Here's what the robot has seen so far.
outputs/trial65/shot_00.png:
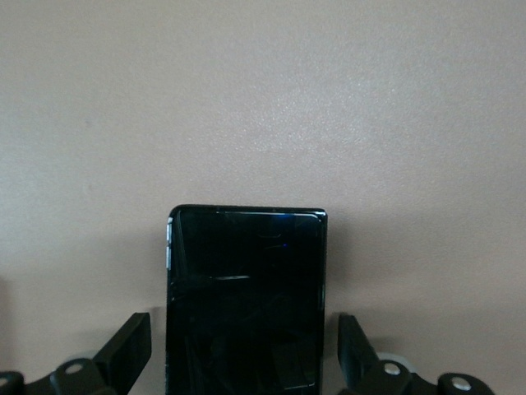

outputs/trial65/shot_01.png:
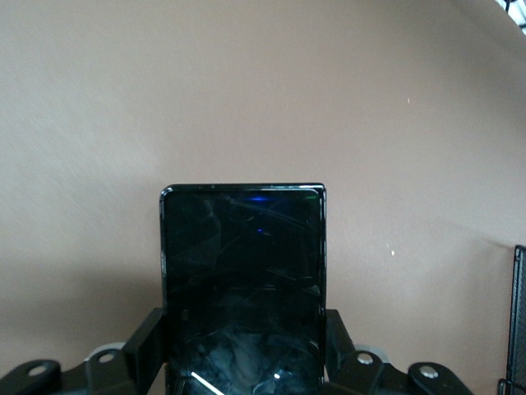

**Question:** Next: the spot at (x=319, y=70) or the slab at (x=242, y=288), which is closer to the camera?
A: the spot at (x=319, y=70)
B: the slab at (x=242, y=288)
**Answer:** B

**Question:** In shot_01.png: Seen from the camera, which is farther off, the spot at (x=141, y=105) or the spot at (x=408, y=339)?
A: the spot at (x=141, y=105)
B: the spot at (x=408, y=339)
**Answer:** B

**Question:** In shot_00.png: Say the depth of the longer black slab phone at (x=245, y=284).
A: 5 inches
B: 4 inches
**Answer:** A

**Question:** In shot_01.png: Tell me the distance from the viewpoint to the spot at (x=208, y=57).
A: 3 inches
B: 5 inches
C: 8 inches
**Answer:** C

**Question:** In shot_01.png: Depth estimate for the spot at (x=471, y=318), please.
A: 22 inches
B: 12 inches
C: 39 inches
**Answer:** B

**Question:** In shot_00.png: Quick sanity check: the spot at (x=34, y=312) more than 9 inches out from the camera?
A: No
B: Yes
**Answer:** A

